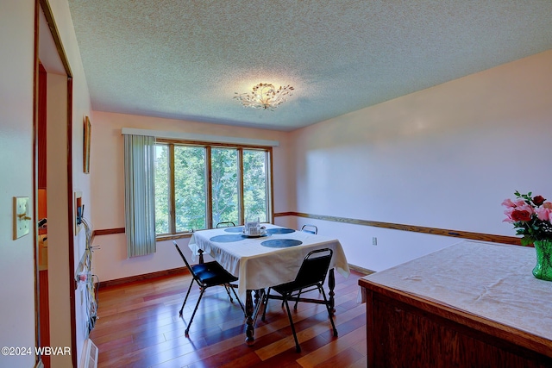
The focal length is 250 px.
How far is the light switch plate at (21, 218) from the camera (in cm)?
68.4
